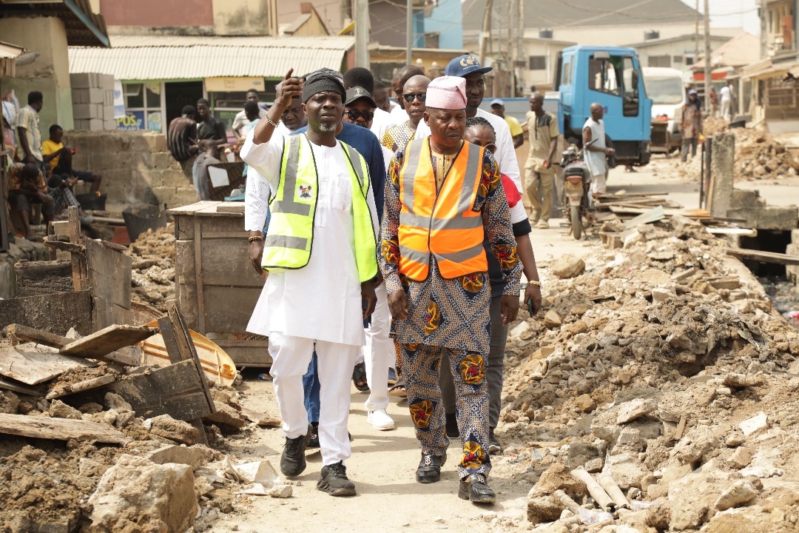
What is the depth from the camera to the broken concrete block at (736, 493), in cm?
745.3
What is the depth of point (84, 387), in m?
10.086
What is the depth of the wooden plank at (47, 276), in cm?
1350.8
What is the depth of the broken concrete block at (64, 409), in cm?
968.7
